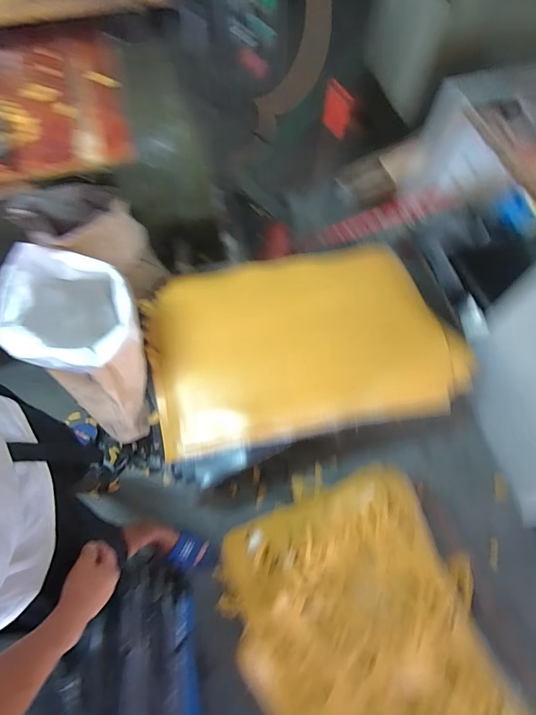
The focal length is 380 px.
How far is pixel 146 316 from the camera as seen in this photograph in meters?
1.408

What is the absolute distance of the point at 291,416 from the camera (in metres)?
1.155

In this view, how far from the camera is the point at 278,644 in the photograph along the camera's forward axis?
1.050 m

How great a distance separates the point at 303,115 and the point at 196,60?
1.635 feet

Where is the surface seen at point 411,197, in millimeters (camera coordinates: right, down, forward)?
(553, -613, 1450)

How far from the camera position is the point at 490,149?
120.4 centimetres

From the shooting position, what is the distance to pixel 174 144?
54.33 inches

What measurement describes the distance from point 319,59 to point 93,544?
1.371 metres

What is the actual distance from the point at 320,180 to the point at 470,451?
1342 millimetres

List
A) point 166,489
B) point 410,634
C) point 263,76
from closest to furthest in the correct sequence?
point 410,634 → point 263,76 → point 166,489

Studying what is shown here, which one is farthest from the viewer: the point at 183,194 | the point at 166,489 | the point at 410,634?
the point at 183,194

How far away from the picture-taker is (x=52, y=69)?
3.283ft

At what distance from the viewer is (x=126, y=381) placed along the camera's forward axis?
1.161m

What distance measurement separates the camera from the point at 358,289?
4.346 feet

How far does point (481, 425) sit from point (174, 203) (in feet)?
4.980

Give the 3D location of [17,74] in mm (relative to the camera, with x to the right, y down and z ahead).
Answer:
(-660, -745, 993)

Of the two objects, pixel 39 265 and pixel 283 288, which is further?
pixel 283 288

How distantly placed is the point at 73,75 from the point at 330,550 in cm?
146.5

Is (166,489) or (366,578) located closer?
(366,578)

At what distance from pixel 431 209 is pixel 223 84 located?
2.821 ft

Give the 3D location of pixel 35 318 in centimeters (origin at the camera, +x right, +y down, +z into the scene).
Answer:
(-80.3, -13.3, 130.0)

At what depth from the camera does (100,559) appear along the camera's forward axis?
635 mm

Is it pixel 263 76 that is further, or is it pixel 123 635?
pixel 263 76
